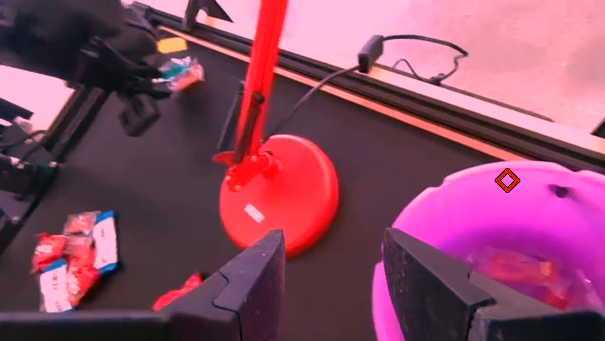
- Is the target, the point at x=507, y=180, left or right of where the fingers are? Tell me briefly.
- I'd say right.
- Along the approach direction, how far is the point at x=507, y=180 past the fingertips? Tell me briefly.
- 10.9 cm or so.
